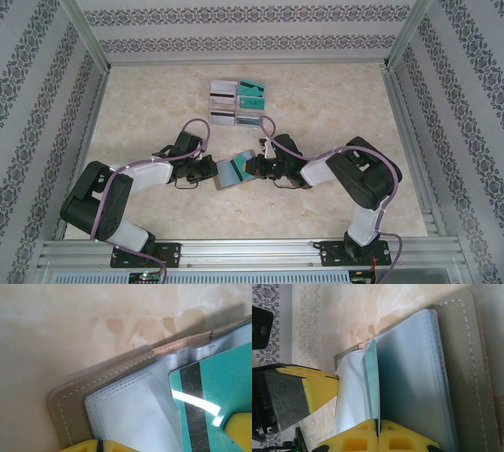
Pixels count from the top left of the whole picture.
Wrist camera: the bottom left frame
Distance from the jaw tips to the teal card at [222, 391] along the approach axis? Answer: 3.3 centimeters
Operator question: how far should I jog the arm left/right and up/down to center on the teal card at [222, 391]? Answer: 7.4 centimeters to the right; 1.3 centimeters up
